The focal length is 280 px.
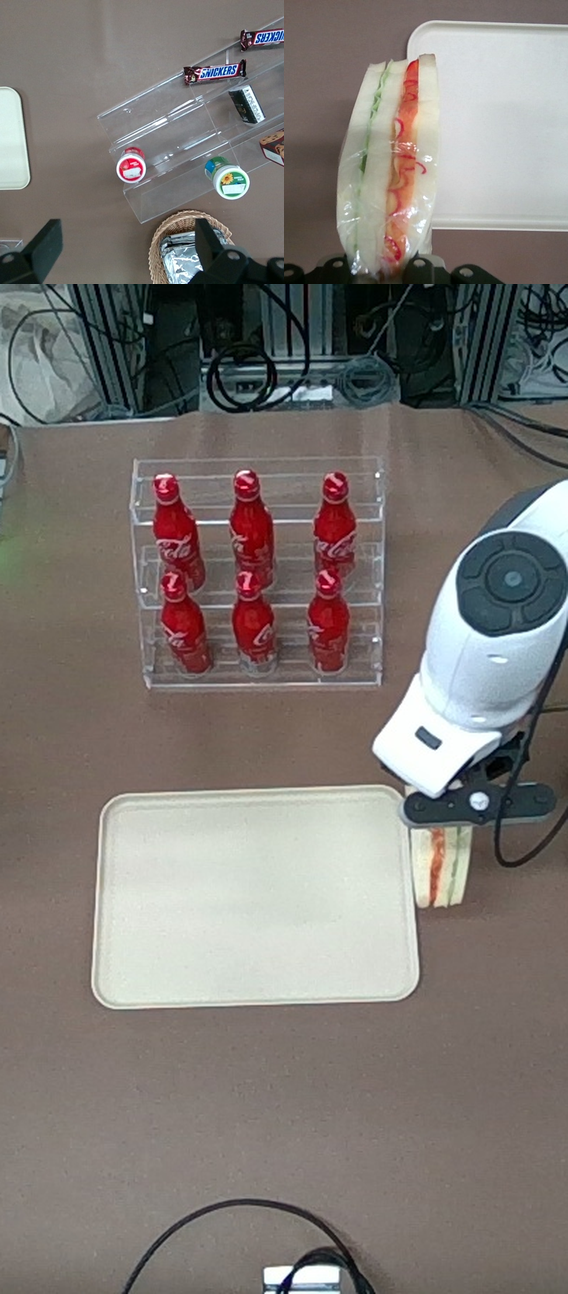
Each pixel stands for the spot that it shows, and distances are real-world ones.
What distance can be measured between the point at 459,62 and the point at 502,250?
0.880ft

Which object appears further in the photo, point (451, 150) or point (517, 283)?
point (517, 283)

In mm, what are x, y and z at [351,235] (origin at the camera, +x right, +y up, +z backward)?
(-33, -42, -121)

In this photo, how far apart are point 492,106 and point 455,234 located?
183 millimetres

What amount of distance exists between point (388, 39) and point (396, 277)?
30.2 centimetres

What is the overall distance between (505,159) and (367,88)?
0.255 m

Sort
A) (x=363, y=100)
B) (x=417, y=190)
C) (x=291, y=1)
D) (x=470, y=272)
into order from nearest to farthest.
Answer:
1. (x=470, y=272)
2. (x=417, y=190)
3. (x=363, y=100)
4. (x=291, y=1)

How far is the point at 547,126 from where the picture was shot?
1.235 feet

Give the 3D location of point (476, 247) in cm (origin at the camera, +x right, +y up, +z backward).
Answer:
(7.2, -15.2, -39.7)

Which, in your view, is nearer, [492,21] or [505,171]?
[492,21]

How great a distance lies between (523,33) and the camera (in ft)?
1.172

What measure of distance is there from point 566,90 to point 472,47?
133 mm

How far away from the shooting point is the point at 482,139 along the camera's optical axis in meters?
0.373

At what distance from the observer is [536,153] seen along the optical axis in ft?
1.248

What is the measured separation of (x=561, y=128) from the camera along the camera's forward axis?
37.8 centimetres

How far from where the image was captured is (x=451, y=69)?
0.357 metres

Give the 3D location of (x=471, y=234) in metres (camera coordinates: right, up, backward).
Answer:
(0.064, -0.131, -0.394)

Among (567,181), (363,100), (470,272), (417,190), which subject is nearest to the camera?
(470,272)

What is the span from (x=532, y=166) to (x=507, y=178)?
3.7 centimetres

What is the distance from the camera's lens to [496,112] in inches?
14.53

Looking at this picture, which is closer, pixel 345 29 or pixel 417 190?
pixel 417 190

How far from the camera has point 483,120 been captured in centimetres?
36.9

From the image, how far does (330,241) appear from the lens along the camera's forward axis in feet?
1.254
